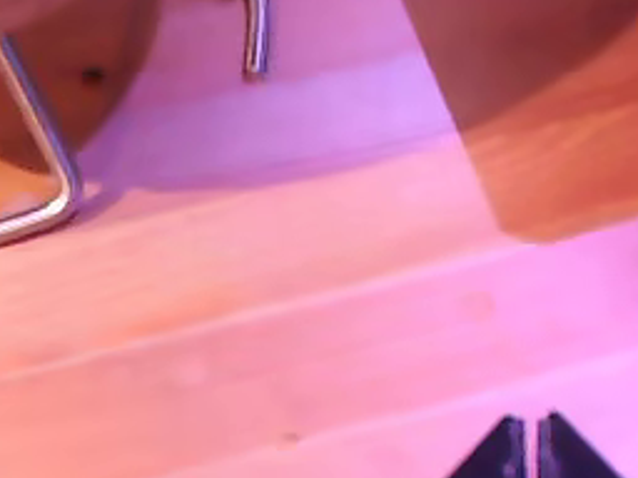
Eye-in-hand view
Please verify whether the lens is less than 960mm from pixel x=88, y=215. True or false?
true
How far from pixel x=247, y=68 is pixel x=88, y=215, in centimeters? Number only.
8.2
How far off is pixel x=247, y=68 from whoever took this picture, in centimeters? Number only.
44.4
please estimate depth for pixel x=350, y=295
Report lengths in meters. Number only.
0.382
